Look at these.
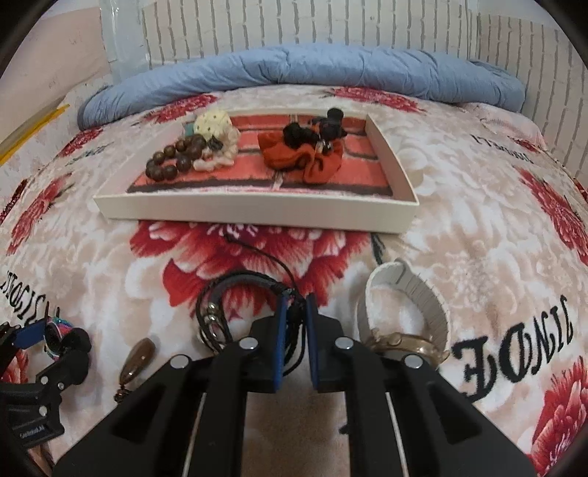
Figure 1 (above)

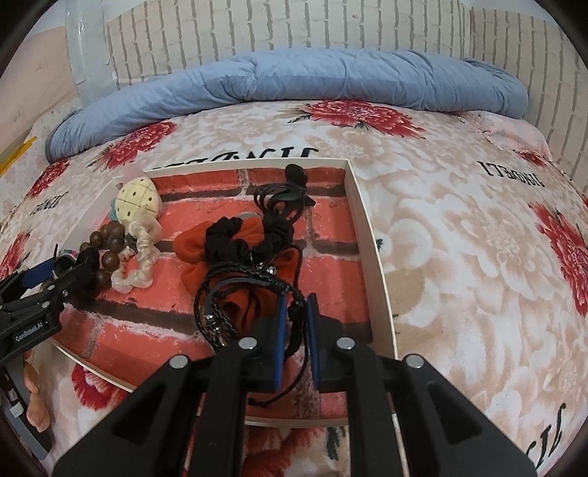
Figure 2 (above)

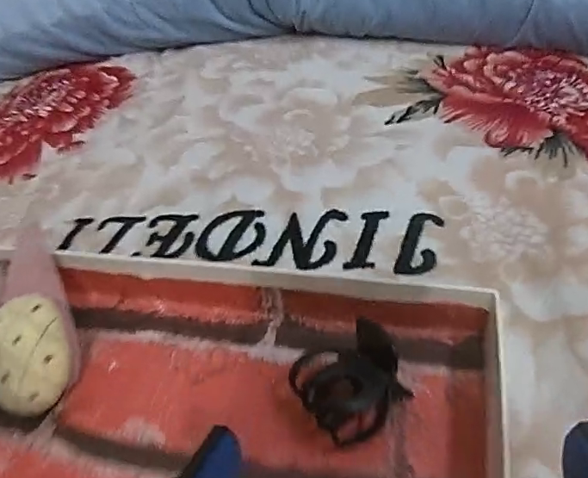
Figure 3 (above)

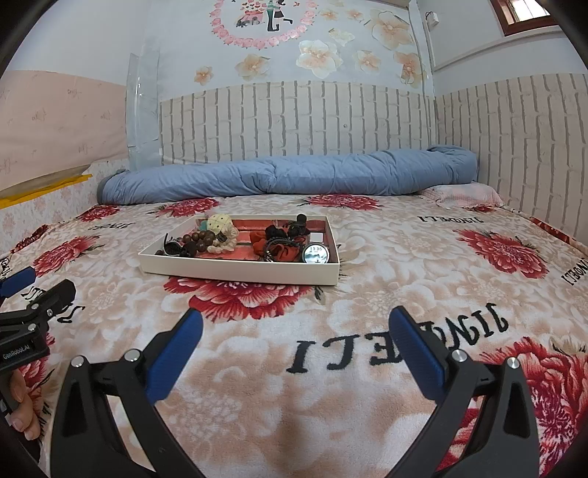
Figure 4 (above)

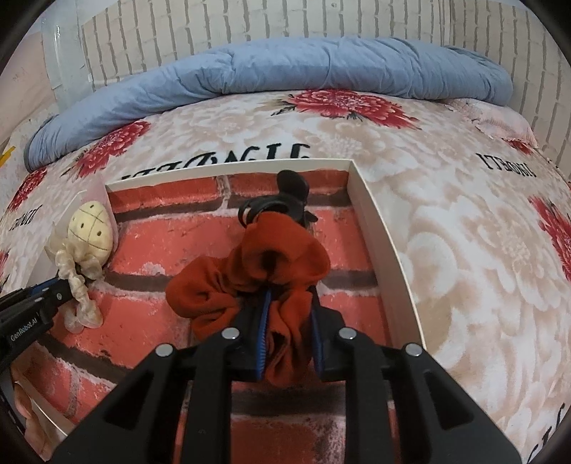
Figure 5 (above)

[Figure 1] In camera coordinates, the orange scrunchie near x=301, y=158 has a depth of 22 cm.
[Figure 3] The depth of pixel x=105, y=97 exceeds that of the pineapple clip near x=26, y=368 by 34 cm.
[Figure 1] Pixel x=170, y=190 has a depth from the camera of 23 cm.
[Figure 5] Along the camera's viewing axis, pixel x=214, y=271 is 11 cm out.
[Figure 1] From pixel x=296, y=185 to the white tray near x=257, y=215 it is 7 cm.
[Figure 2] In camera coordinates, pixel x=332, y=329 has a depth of 9 cm.
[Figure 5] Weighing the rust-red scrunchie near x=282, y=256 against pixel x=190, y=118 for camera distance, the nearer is the rust-red scrunchie near x=282, y=256.
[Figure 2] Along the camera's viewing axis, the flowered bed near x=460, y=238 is 19 cm out.
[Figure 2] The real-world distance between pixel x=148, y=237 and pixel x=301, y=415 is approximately 17 cm.
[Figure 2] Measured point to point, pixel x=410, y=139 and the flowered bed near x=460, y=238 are 25 cm apart.
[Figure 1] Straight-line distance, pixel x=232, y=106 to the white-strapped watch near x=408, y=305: 54 cm.
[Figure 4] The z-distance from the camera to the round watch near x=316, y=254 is 35 cm.
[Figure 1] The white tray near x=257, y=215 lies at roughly 18 cm from the camera.
